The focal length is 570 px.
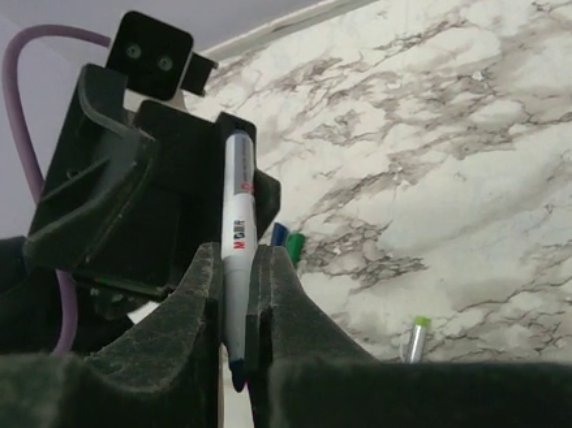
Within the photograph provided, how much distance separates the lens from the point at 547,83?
0.469 m

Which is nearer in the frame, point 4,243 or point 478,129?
point 4,243

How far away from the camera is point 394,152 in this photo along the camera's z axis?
535 millimetres

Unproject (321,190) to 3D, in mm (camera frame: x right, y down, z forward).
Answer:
(35, -24, 570)

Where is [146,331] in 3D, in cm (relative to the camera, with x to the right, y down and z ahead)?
(-2.2, 1.8, 8.9)

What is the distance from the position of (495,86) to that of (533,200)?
0.393 feet

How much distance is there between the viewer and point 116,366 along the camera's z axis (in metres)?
0.073

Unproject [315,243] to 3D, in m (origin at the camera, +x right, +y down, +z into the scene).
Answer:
(0.028, 0.028, 0.546)

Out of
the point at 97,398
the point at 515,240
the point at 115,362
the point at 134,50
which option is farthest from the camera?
the point at 515,240

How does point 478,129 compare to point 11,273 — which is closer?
point 11,273

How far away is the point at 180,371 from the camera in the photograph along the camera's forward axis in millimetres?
70

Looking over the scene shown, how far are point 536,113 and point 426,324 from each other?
0.195m

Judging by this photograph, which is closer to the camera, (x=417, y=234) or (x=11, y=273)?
(x=11, y=273)

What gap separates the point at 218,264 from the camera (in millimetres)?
126

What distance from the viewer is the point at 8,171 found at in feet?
2.622

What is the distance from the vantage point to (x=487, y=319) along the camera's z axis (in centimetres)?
42.2

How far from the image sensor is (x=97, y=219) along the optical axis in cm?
19.3

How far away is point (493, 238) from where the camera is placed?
0.445 meters

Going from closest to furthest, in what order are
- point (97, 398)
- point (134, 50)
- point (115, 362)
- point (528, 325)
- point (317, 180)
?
point (97, 398), point (115, 362), point (134, 50), point (528, 325), point (317, 180)

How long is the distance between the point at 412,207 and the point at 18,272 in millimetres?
328

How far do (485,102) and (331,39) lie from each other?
0.748 feet

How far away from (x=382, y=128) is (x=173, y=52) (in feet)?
0.975

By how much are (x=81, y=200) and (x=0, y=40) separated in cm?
72.8
